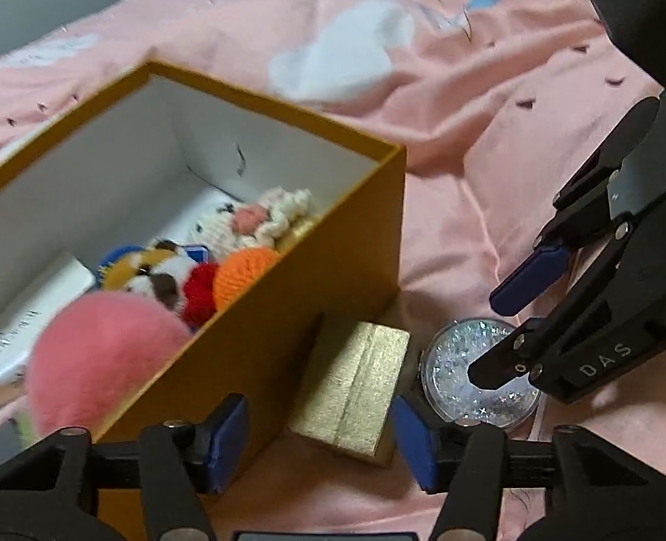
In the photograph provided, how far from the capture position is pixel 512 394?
226 millimetres

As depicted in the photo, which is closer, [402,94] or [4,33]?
[402,94]

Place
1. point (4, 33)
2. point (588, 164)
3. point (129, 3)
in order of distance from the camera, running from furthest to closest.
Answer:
point (4, 33), point (129, 3), point (588, 164)

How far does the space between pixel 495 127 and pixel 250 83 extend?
0.737 ft

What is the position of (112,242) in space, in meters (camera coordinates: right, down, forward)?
(-0.174, -0.023, 0.343)

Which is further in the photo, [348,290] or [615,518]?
[348,290]

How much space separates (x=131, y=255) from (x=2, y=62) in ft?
2.877

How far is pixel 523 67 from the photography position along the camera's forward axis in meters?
0.310

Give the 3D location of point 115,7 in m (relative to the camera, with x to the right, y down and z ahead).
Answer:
(-0.616, -0.761, 1.094)

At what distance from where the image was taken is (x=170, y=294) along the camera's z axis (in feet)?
0.749

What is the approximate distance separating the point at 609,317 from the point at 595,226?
0.224ft

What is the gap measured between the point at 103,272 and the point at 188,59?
285 millimetres

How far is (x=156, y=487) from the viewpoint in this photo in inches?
2.86

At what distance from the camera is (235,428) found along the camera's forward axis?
11.4 cm

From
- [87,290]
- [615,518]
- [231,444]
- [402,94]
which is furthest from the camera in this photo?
[402,94]

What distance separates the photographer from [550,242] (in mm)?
207

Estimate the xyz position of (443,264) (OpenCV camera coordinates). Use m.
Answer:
(0.070, -0.004, 0.295)

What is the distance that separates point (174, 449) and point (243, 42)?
41.6cm

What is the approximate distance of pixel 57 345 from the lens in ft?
0.527

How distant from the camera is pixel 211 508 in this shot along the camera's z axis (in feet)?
0.728

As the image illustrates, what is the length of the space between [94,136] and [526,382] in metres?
0.321

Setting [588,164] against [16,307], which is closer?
[588,164]

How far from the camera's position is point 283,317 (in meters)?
0.194
